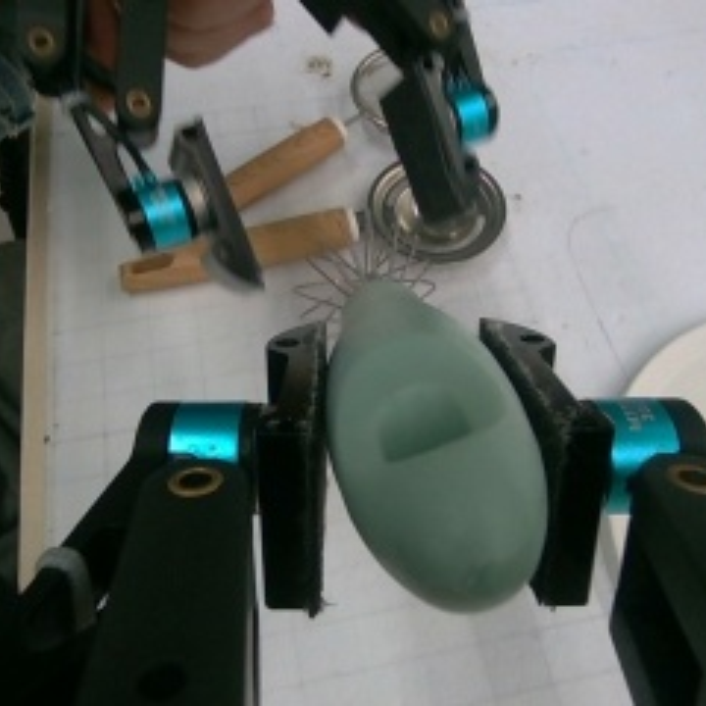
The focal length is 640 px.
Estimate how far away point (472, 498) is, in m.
0.071
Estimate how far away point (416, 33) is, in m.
0.161
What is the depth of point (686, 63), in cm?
41.3
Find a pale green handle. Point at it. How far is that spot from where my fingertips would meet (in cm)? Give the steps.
Where the fingertips would meet: at (389, 388), depth: about 11.2 cm
Pale green handle: at (436, 454), depth: about 7.4 cm
Ahead = object depth - fingertip depth = 7.4 - 11.2 = -3.8 cm
Right of the fingertips: about 0.2 cm
Down from the fingertips: about 0.5 cm
Distance = sqrt(ahead^2 + right^2 + down^2) = sqrt((-3.8)^2 + 0.2^2 + 0.5^2) = 3.8 cm
